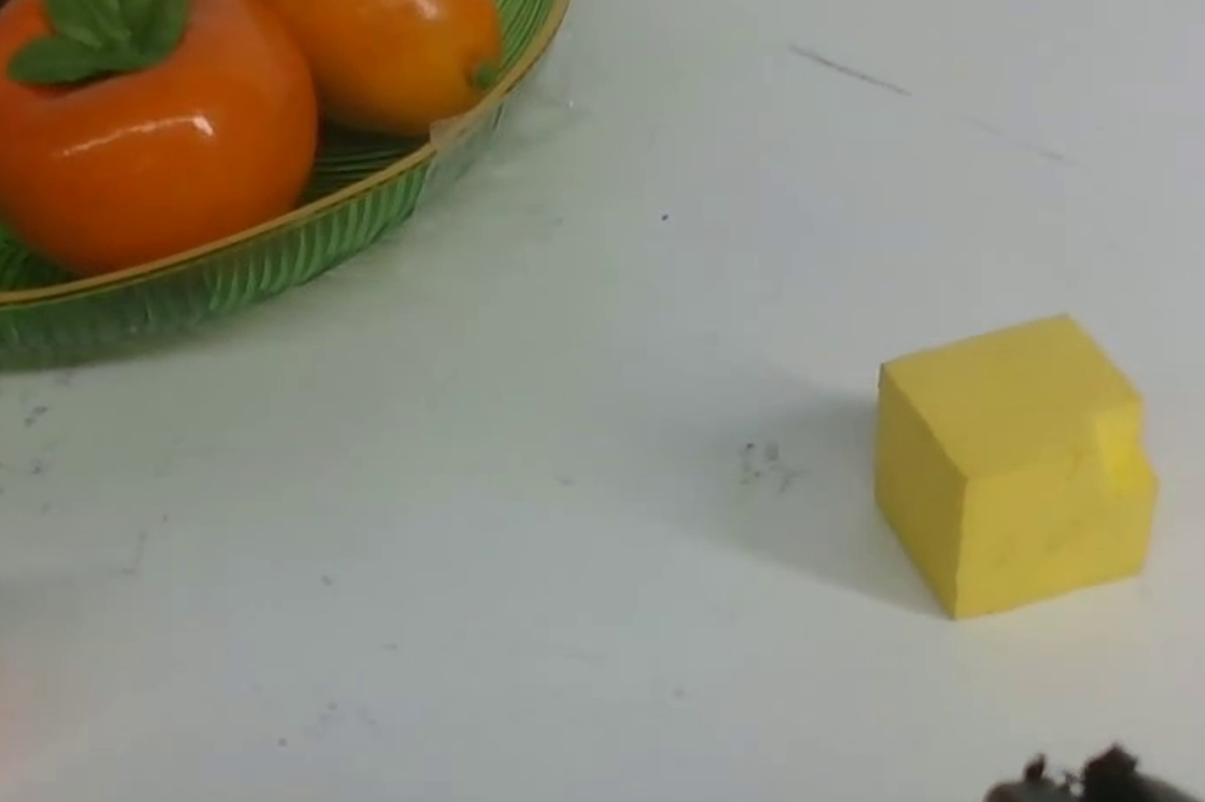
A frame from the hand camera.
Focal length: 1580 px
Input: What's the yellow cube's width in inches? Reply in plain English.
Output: The yellow cube measures 2 inches across.
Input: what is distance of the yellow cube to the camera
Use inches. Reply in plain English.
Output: The estimated depth of the yellow cube from the camera is 10 inches.
